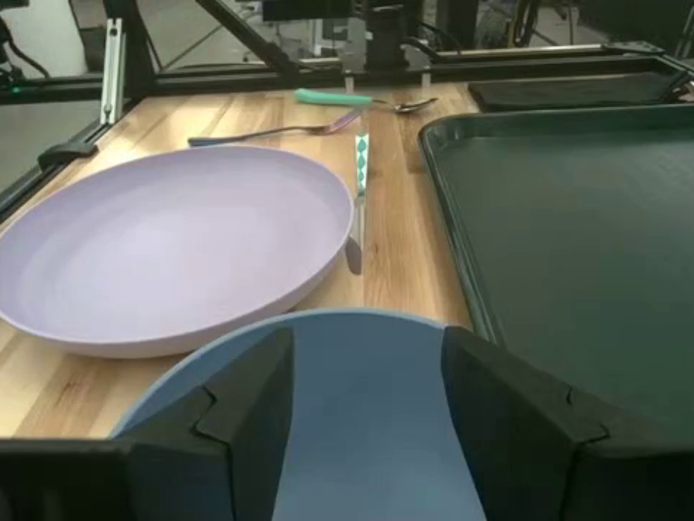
The direct distance between point (155, 371) and the blue bowl at (352, 420) works out to 12.2 centimeters.
A string stretched from point (311, 304) to point (184, 245) would measure 12.6 centimeters.
As far as I can tell, the blue bowl at (352, 420) is 19.1 centimeters from the camera.
